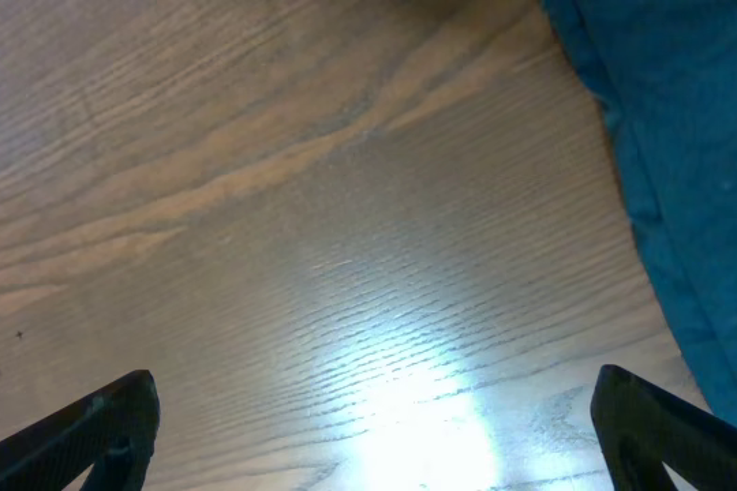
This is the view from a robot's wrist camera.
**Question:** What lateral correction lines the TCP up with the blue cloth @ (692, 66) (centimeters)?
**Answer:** right 15.5 cm

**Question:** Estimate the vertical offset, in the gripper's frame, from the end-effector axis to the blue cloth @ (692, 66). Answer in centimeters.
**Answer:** up 6.1 cm

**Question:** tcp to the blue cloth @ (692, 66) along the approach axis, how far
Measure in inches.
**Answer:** roughly 6.3 in

